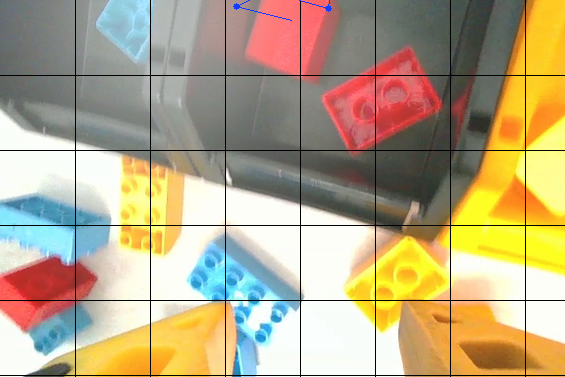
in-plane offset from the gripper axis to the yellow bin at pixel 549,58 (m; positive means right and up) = [0.07, 0.05]
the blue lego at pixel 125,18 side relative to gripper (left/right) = left
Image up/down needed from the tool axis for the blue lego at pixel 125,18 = up
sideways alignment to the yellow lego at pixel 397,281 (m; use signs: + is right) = 0.04
